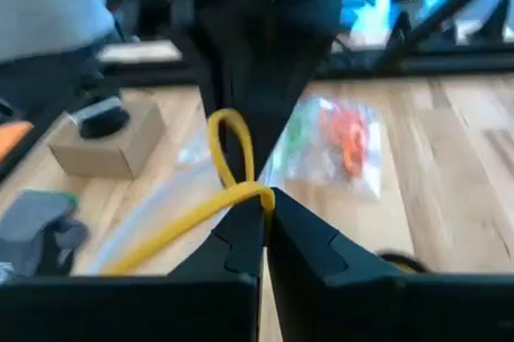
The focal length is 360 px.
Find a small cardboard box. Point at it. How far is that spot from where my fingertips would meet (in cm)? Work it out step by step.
Where the fingertips would meet: pixel (265, 207), depth ≈ 11.0 cm
Small cardboard box: pixel (111, 157), depth ≈ 43.2 cm
Ahead = object depth − fingertip depth = 43.2 − 11.0 = 32.2 cm
Right of the fingertips ≈ -15.4 cm
Down from the fingertips ≈ -0.3 cm
Total distance = √(ahead² + right² + down²) = √(32.2² + (-15.4)² + (-0.3)²) = 35.7 cm
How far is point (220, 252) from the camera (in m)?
0.07
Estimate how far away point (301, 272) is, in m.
0.07
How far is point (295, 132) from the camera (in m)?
0.46
